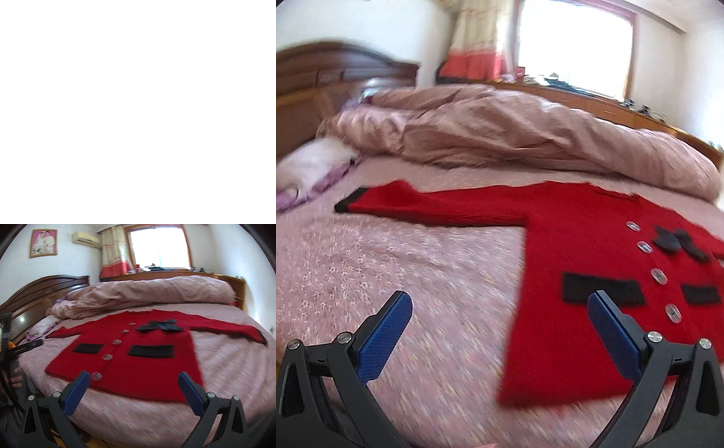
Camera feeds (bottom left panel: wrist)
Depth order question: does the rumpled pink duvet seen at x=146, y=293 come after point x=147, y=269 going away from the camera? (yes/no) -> no
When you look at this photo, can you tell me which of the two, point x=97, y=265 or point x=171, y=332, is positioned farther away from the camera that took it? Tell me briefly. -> Farther: point x=97, y=265
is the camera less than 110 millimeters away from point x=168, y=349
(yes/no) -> no
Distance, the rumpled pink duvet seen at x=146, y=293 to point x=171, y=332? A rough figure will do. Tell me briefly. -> It comes to 373 millimeters.
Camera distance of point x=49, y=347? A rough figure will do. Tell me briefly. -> The camera is 394 millimeters from point x=49, y=347.
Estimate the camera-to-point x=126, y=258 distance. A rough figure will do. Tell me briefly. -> I'd estimate 1942 millimeters.
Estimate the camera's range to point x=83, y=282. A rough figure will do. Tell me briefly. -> Roughly 1632 millimeters.
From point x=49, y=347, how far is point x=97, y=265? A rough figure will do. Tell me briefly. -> Just about 2444 millimeters.
